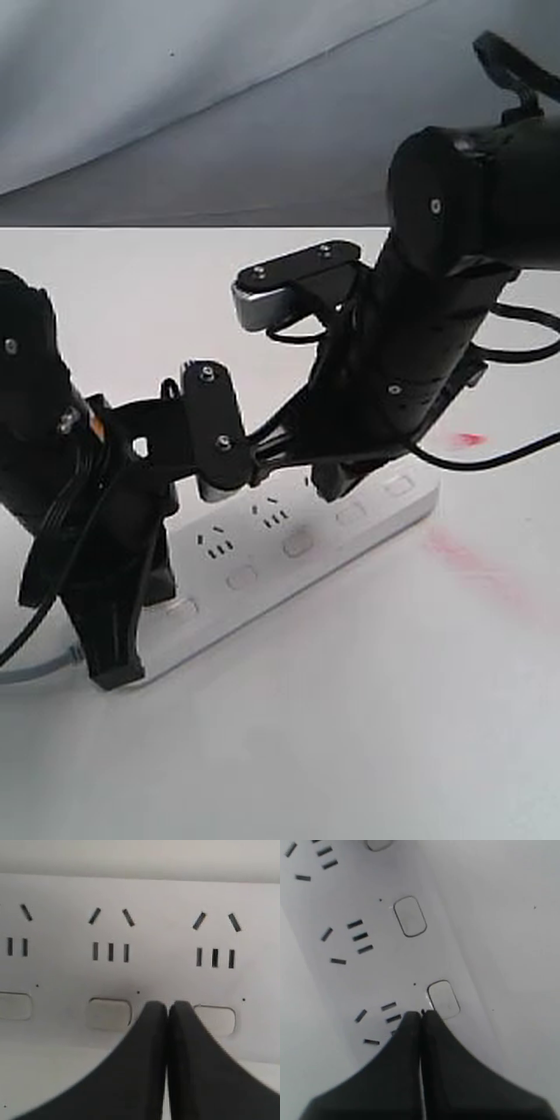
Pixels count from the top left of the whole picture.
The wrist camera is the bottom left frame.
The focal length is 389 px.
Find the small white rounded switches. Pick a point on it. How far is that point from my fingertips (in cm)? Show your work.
Where the fingertips would meet: at (167, 1050), depth ≈ 12.0 cm
Small white rounded switches: at (108, 1013), depth ≈ 16.2 cm
Forward = object depth − fingertip depth = 16.2 − 12.0 = 4.2 cm
Right of the fingertips ≈ -2.4 cm
Down from the fingertips ≈ -0.3 cm
Distance = √(forward² + right² + down²) = √(4.2² + (-2.4)² + (-0.3)²) = 4.8 cm
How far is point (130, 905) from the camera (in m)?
0.16
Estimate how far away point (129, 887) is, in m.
0.16
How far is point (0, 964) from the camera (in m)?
0.17
